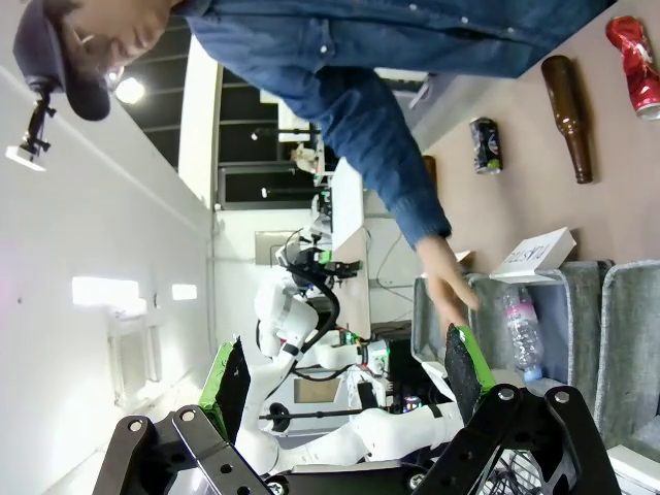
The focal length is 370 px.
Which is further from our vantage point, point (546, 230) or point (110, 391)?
point (110, 391)

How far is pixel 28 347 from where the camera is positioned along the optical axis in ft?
4.480

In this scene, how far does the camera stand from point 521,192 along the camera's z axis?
0.630 meters

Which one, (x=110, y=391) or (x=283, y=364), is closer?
(x=283, y=364)

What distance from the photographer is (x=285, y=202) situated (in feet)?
18.456

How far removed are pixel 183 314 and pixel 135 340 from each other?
1.253m

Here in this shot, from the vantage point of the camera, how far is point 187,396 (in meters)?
3.592

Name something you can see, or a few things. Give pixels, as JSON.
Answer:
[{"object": "red can", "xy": [634, 60]}]

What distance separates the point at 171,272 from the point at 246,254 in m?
1.746

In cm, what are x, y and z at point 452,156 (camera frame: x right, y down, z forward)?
(31.1, -24.9, 90.8)

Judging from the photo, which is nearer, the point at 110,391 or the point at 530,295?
the point at 530,295

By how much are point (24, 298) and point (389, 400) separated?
76.44 inches

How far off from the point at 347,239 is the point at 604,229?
6.244ft

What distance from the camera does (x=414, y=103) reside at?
3.236 m

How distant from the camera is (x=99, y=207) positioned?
2265mm

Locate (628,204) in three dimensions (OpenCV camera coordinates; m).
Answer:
(0.387, -0.064, 0.378)

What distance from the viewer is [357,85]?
0.598 metres

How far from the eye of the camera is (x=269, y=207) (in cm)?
558.6
